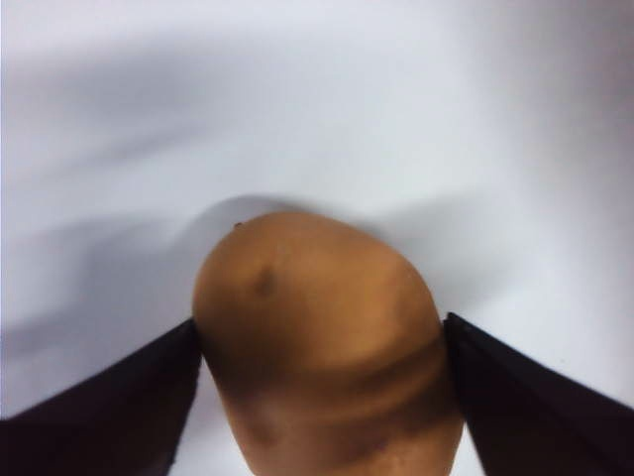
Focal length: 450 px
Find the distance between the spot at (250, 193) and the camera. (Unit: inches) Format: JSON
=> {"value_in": 6.9}
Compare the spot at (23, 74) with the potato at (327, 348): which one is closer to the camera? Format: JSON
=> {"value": "potato at (327, 348)"}
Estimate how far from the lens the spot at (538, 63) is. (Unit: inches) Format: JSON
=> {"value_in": 7.6}
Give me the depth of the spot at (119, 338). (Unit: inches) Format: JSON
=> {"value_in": 6.4}
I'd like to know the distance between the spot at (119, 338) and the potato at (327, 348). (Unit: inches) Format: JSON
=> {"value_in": 3.7}
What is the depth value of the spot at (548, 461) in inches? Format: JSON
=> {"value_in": 3.3}
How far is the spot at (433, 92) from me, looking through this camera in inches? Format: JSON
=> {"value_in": 7.3}
